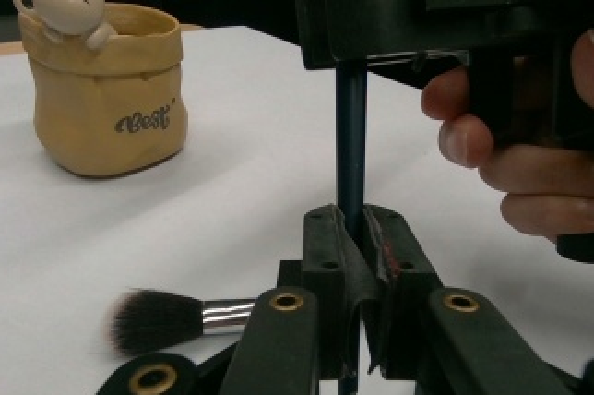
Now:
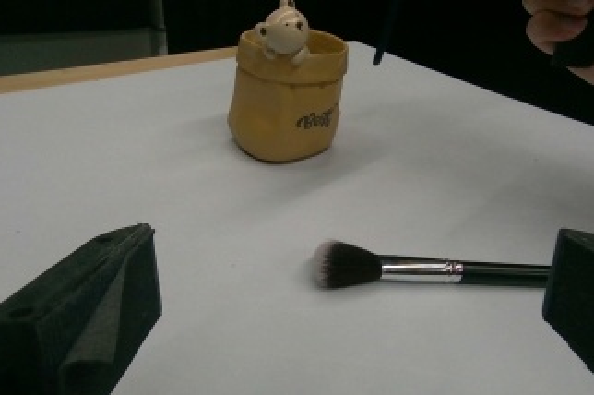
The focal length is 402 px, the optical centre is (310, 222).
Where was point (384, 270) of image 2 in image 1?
[207, 323]
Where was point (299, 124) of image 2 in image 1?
[120, 128]
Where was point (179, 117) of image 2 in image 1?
out of view
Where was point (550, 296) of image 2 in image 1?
on the gripper
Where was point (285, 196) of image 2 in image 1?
[100, 223]
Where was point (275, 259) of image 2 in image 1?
[58, 320]
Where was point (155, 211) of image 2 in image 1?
out of view
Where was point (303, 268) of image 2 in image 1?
[97, 330]
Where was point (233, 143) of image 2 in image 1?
[45, 153]
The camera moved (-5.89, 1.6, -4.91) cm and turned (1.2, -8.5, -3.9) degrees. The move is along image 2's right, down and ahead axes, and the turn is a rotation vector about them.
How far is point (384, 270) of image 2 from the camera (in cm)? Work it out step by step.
Match in image 1: (207, 323)
Lens distortion: small
Without the rotation = (207, 323) rotated by (-1.2, 8.5, 3.9) degrees = (262, 324)
Parallax in x = 262 - 384 = -122 px
Pixels from centre = 262 - 310 = -48 px
Depth = (focal length × move right - pixels from centre × move ahead) / parallax = (402 × (-5.89) - (-48) × (-4.91)) / (-122) = (-2367.78 - 235.68) / (-122) = -2603.46 / (-122) = 21.3 cm
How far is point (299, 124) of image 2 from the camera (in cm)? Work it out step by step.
Match in image 1: (120, 128)
Lens distortion: small
Without the rotation = (120, 128) rotated by (-1.2, 8.5, 3.9) degrees = (195, 132)
Parallax in x = 195 - 299 = -104 px
Pixels from centre = 195 - 310 = -115 px
Depth = (focal length × move right - pixels from centre × move ahead) / parallax = (402 × (-5.89) - (-115) × (-4.91)) / (-104) = (-2367.78 - 564.65) / (-104) = -2932.43 / (-104) = 28.2 cm
